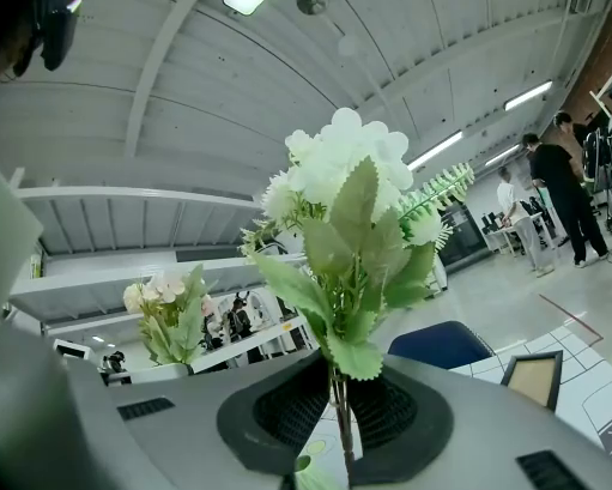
Point to any white blooms.
x=323, y=177
I'm trying to figure out how much farther back the surface at x=222, y=188 is than the surface at x=182, y=306. Any idea in feet? Round it. Write numbers in words.
Seven feet.
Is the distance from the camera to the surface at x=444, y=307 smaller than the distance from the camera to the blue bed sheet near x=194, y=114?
Blue bed sheet not found.
